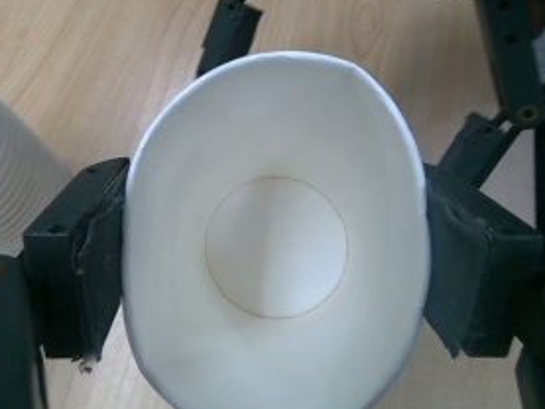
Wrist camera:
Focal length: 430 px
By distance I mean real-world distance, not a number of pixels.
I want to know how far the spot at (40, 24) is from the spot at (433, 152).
276 mm
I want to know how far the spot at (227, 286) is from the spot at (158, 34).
212 mm
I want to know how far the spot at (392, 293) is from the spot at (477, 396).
145 mm
